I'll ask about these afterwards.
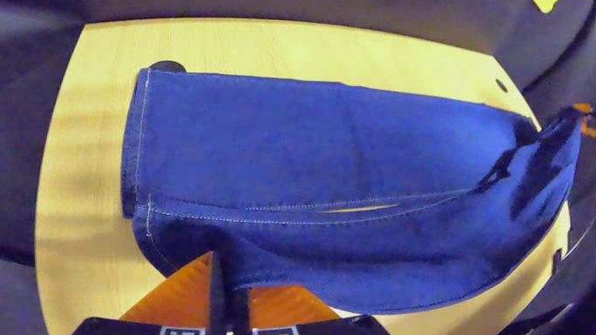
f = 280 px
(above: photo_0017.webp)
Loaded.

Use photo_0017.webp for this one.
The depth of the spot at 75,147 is 18.8 centimetres.
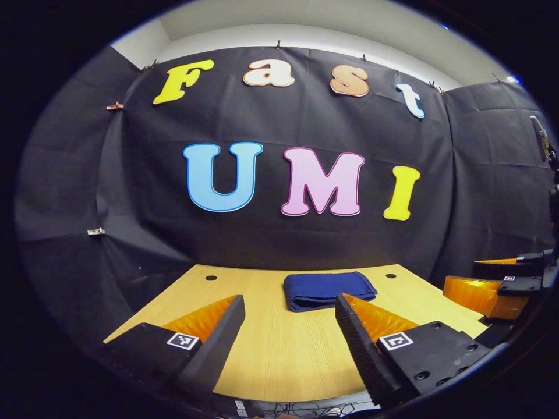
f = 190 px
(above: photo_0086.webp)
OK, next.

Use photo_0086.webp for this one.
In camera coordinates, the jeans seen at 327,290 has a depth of 61.7 centimetres.
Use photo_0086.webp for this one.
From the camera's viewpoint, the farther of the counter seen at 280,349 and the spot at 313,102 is the spot at 313,102.
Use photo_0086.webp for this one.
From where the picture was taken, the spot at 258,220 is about 78.7 centimetres away.
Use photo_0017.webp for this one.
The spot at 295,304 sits 9.3 centimetres from the camera.
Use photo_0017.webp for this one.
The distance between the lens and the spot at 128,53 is 23.5 centimetres.
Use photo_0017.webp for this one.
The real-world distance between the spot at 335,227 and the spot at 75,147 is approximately 24.1 centimetres.
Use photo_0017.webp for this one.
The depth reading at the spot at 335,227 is 23.2 centimetres.
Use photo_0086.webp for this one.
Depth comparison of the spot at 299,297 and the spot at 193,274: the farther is the spot at 193,274.
